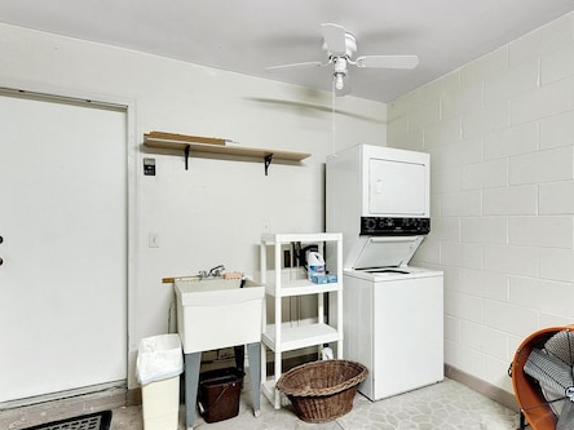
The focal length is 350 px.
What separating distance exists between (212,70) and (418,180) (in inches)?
73.2

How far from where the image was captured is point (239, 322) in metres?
2.24

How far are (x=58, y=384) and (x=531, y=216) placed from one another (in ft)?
10.9

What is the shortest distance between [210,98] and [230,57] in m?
0.37

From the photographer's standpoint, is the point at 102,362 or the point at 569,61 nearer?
the point at 569,61

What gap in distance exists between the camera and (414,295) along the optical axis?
8.15 ft

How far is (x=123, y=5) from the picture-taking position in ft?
6.89

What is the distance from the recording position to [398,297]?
2432mm

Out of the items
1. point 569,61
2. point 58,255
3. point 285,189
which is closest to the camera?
point 569,61

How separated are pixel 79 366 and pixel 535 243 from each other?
124 inches

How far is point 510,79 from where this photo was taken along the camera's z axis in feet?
7.31

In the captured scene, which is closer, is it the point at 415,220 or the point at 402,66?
the point at 402,66

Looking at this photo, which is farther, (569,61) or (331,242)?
(331,242)

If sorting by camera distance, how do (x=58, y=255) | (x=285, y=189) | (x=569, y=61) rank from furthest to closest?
1. (x=285, y=189)
2. (x=58, y=255)
3. (x=569, y=61)

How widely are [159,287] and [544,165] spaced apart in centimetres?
275

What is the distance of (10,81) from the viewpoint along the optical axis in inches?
93.5

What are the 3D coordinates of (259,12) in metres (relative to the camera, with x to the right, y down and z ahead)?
(-0.15, -1.19, 2.07)

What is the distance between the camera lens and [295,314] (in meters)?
3.07

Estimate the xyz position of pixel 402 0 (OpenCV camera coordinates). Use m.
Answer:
(0.65, -1.19, 1.86)

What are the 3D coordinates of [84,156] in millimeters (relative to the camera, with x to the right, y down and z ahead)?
(-1384, -406, 2592)

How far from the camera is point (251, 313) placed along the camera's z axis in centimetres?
227

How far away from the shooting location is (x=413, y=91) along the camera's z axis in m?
3.11

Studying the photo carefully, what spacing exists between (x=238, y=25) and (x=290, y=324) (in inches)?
88.7
